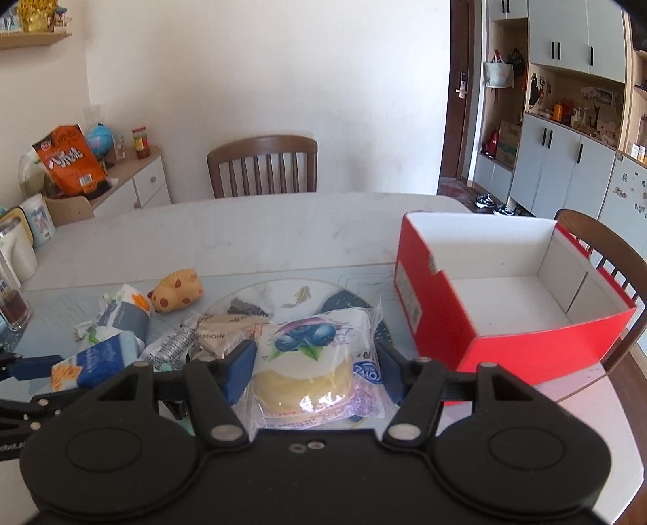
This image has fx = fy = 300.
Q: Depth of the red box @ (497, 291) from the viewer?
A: 15.6 inches
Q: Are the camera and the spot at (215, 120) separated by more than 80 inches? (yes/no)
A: no
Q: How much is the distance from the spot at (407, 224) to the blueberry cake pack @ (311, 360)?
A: 10.6 inches
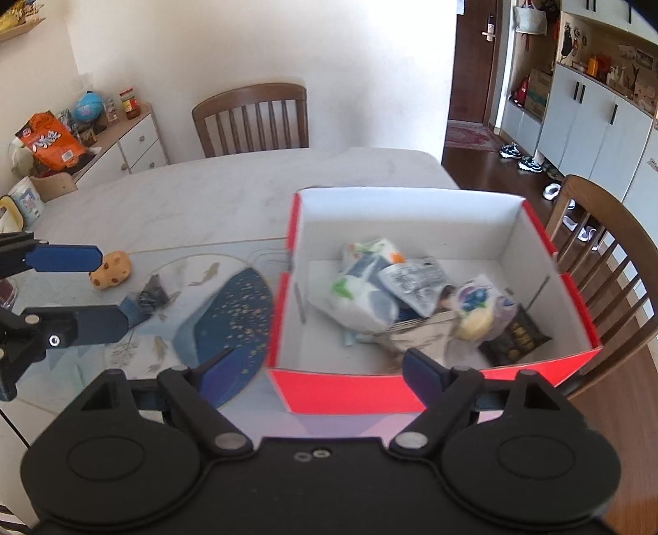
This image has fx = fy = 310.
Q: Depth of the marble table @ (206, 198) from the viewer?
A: 20.7 inches
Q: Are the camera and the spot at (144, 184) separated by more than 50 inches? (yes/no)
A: no
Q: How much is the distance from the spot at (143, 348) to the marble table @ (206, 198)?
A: 12.2 inches
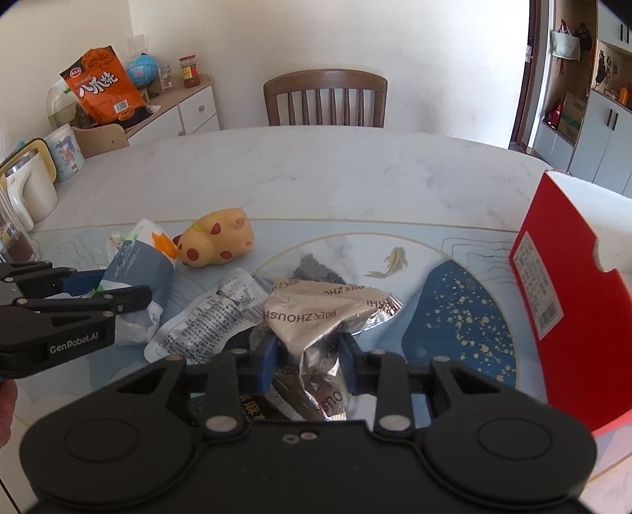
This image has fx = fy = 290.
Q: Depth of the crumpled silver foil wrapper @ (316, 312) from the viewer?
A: 5.5 inches
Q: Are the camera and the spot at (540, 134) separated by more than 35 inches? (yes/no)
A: yes
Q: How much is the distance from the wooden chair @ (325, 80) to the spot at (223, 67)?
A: 16.6 inches
